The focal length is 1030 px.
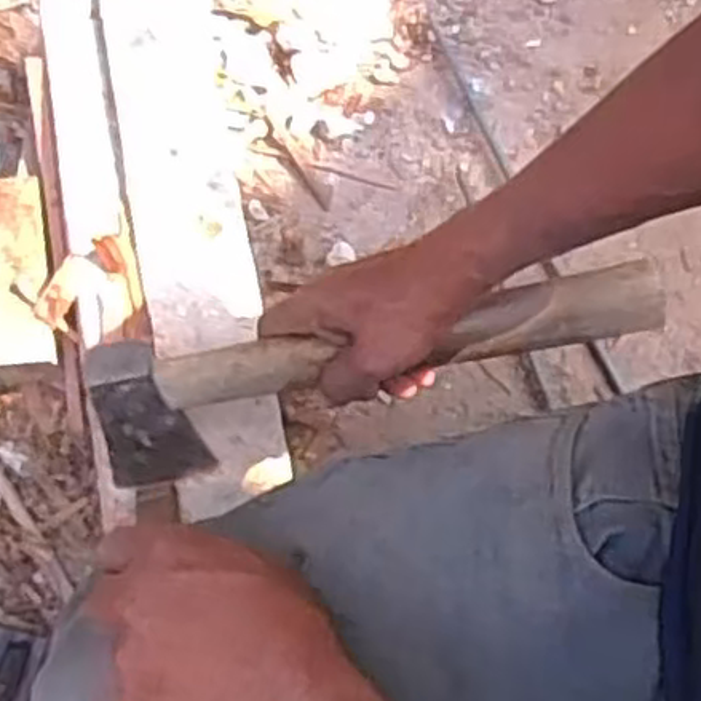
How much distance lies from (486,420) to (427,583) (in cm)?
32.2

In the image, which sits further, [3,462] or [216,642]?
[3,462]

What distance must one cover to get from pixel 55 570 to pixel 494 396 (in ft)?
1.096

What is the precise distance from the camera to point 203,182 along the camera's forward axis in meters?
0.706

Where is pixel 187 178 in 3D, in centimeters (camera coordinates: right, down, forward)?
(-11.2, -11.9, 70.0)

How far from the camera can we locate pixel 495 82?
83.0 centimetres

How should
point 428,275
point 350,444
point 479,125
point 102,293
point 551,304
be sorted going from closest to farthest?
point 428,275, point 551,304, point 102,293, point 350,444, point 479,125

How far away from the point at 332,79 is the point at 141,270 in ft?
0.827

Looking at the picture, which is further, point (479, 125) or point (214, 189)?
point (479, 125)

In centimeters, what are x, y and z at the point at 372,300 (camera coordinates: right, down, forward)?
(1.2, -2.6, 53.5)

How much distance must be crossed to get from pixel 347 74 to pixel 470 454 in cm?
43.1

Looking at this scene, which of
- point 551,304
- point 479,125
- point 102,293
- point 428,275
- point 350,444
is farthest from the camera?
point 479,125

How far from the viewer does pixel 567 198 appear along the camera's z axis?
19.08 inches

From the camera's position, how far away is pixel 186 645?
0.402m

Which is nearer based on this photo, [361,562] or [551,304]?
[361,562]

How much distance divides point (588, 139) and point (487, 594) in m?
0.210

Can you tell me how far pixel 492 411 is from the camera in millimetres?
762

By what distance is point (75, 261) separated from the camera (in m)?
0.673

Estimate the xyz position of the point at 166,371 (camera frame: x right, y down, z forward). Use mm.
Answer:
(-104, 12, 579)

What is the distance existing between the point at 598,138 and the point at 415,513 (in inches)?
7.52

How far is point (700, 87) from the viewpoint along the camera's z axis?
44.3cm

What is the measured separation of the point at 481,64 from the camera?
83.4 cm

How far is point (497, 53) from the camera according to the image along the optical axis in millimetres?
837
